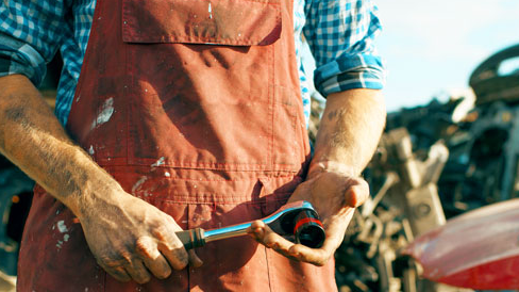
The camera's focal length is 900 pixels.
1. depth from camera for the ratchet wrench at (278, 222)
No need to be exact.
105 cm
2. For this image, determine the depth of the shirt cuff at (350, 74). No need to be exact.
120 cm
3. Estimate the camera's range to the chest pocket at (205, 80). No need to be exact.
105 cm
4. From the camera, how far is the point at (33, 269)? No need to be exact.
106 cm
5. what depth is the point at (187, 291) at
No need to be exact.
104 cm
